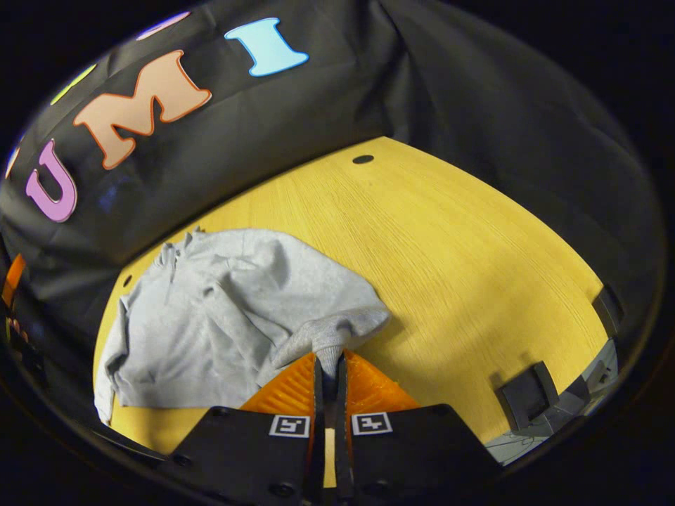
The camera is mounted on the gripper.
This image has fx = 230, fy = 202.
- Is it more than 80 centimetres from the camera to the point at (x=486, y=128)?
- No
- How much further from the lens than the point at (x=280, y=410) is the point at (x=486, y=308)?
- About 13.2 centimetres
- Which has the larger distance to the camera, the point at (x=441, y=269) or the point at (x=467, y=137)?
- The point at (x=467, y=137)
- Which object lies further away from the lens, the point at (x=163, y=157) or the point at (x=450, y=211)?
- The point at (x=163, y=157)
- Let me check the distance from the point at (x=441, y=269) to the point at (x=450, y=211).
- About 12.6 centimetres
- Distance, the point at (x=486, y=128) to the point at (x=280, y=410)?
- About 81.7 centimetres
